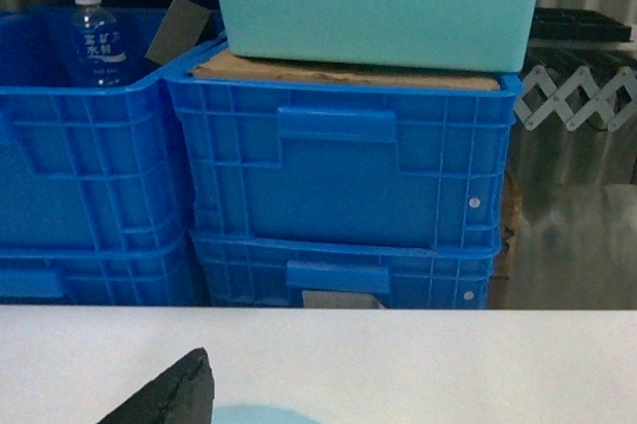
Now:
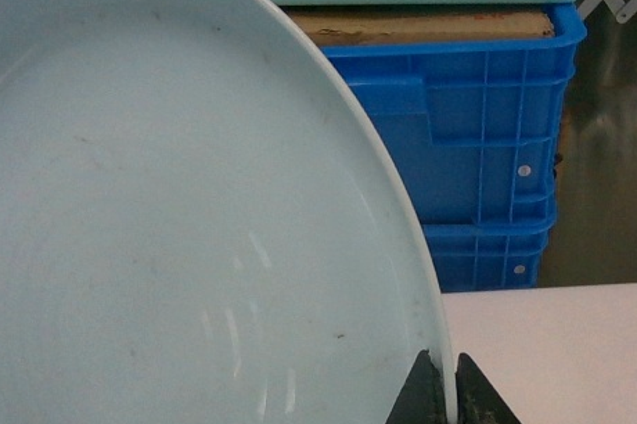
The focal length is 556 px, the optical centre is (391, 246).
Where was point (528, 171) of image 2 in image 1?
[477, 203]
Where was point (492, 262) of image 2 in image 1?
[444, 286]
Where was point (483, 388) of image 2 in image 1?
on the gripper
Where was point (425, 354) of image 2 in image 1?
on the gripper
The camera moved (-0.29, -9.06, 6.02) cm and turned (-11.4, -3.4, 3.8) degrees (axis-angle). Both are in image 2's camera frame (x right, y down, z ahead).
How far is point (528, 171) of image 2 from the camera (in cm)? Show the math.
Match in image 1: (477, 203)
Lens distortion: small
With the camera's turn undone = (477, 203) rotated by (11.4, 3.4, -3.8) degrees = (508, 80)
Disparity in y = 80 - 171 = -91 px
Pixels from centre = 80 - 246 = -166 px
Depth = (focal length * move down - pixels from centre * move ahead) / disparity = (556 * (-9.06) - (-166) * 6.02) / (-91) = (-5037.36 - (-999.32)) / (-91) = -4038.04 / (-91) = 44.4 cm
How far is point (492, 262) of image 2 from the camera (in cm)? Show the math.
Match in image 1: (444, 286)
Lens distortion: small
With the camera's turn undone = (444, 286) rotated by (11.4, 3.4, -3.8) degrees = (477, 170)
Disparity in y = 170 - 262 = -92 px
Pixels from centre = 170 - 246 = -76 px
Depth = (focal length * move down - pixels from centre * move ahead) / disparity = (556 * (-9.06) - (-76) * 6.02) / (-92) = (-5037.36 - (-457.52)) / (-92) = -4579.84 / (-92) = 49.8 cm
